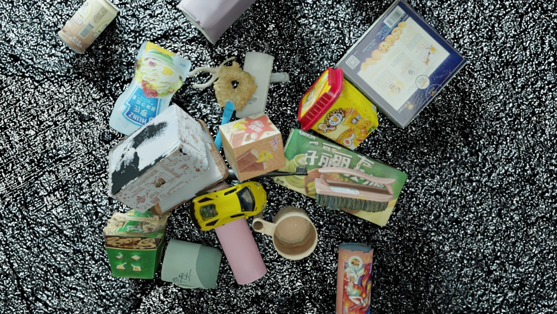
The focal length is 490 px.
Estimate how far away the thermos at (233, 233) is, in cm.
96.3
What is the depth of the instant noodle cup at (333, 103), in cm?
92.3
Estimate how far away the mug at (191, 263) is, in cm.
97.6
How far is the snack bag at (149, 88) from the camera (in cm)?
96.9
